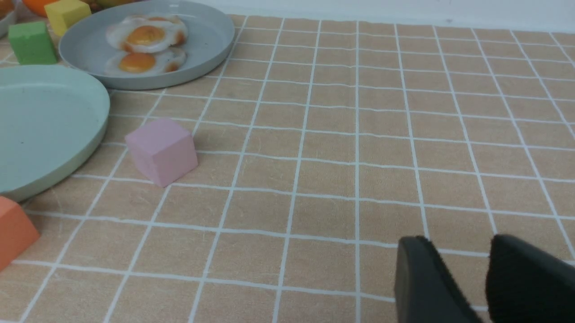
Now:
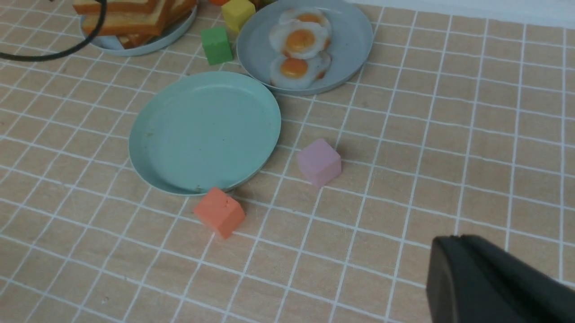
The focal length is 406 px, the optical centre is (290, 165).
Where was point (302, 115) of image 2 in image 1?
[145, 110]
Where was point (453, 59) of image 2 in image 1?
[327, 53]
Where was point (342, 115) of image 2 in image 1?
[201, 106]
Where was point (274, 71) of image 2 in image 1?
[111, 67]
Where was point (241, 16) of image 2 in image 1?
[69, 14]
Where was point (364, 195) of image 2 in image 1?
[231, 188]
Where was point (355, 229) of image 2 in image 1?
[218, 231]
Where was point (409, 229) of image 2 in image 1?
[296, 221]
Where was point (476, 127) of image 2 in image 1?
[362, 107]
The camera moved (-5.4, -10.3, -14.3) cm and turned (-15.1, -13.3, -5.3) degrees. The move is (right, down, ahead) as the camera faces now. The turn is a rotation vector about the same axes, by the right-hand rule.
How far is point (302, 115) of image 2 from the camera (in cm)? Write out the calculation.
In image 1: (145, 110)
Lens distortion: small
With the camera's turn undone = (145, 110) rotated by (15.1, 13.3, 5.3) degrees = (249, -9)
Shift in y = -9 - 115 = -124 px
Pixels from centre = -9 - 165 = -174 px
Depth = (focal length * move down - pixels from centre * move ahead) / shift = (406 * (-10.3) - (-174) * (-14.3)) / (-124) = (-4181.8 - 2488.2) / (-124) = -6670 / (-124) = 53.8 cm
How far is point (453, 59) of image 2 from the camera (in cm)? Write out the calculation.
In image 1: (327, 53)
Lens distortion: small
With the camera's turn undone = (327, 53) rotated by (15.1, 13.3, 5.3) degrees = (455, -76)
Shift in y = -76 - 59 = -135 px
Pixels from centre = -76 - 165 = -241 px
Depth = (focal length * move down - pixels from centre * move ahead) / shift = (406 * (-10.3) - (-241) * (-14.3)) / (-135) = (-4181.8 - 3446.3) / (-135) = -7628.1 / (-135) = 56.5 cm
